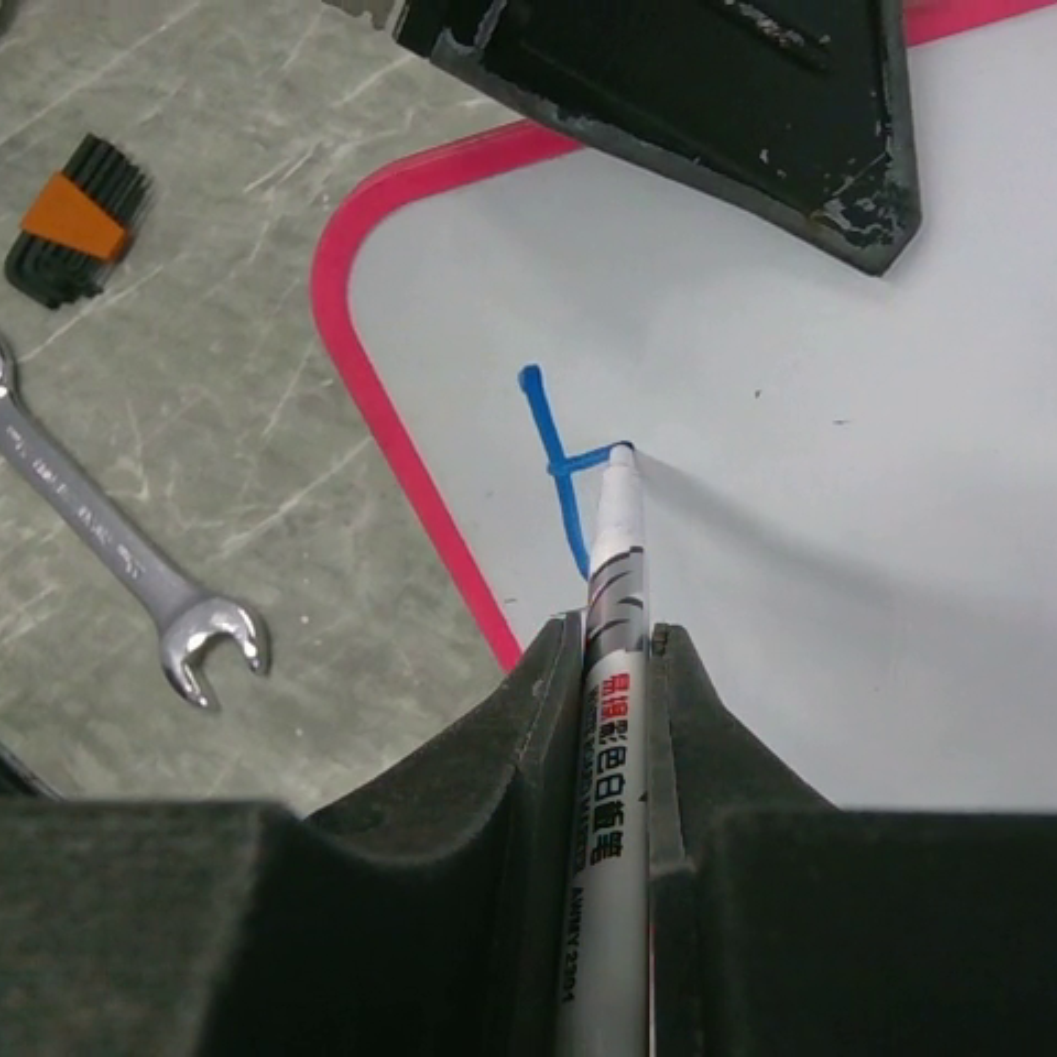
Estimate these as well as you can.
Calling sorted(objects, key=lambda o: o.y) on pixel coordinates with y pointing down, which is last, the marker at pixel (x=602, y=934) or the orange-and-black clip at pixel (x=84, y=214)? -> The marker
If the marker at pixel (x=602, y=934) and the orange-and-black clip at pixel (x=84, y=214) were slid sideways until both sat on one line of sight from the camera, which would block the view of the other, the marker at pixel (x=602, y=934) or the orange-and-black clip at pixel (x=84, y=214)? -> The marker
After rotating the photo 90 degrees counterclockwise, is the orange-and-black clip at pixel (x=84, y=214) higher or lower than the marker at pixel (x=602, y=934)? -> Lower
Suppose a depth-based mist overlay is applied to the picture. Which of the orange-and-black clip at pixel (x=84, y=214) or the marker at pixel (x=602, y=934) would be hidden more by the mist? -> The orange-and-black clip
